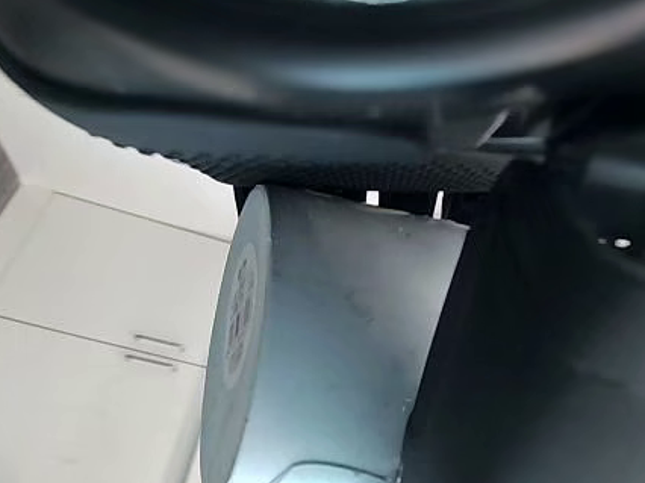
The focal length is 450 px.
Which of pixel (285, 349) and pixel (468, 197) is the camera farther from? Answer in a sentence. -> That's pixel (468, 197).
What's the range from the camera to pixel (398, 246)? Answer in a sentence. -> It's about 0.09 meters away.
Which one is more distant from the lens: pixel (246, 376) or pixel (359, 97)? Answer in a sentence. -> I think pixel (246, 376).
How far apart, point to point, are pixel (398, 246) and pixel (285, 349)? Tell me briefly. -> Approximately 0.03 meters.
